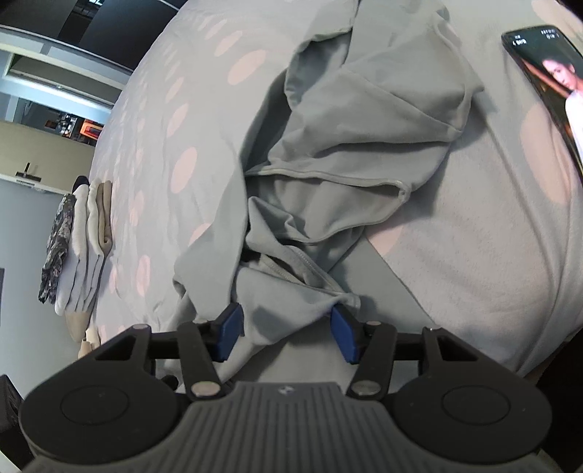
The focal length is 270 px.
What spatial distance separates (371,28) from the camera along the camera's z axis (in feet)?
0.676

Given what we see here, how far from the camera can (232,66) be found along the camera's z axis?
381 mm

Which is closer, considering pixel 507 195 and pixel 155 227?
pixel 507 195

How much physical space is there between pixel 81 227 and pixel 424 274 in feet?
2.391

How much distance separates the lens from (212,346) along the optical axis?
9.3 cm

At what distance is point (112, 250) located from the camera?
1.885 ft

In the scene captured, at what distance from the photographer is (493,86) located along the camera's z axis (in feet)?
0.463

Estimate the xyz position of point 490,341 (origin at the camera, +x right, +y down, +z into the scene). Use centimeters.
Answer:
(13.0, 6.2, 13.2)

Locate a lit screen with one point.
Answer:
[550,91]

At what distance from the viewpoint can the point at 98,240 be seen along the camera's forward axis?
21.93 inches

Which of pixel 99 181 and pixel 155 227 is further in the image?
pixel 99 181

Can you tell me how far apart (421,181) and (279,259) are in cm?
10.5

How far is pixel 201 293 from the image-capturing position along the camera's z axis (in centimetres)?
21.7

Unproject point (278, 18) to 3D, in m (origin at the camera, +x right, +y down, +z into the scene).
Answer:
(-0.018, -0.377, 0.337)

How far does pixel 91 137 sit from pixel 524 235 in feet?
14.802

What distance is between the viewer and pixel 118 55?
1.631m

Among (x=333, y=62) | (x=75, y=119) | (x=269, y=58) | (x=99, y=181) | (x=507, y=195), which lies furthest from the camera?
(x=75, y=119)

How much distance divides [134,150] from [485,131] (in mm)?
752
